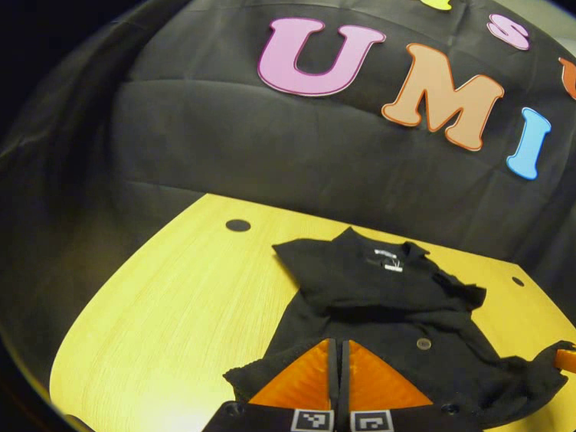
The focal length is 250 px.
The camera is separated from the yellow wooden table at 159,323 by 228 millimetres.
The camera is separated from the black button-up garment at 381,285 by 323 millimetres.
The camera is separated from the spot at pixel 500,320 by 279 millimetres.
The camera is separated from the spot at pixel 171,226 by 429 millimetres.
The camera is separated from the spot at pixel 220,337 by 230 millimetres.
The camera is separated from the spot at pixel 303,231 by 520 millimetres.
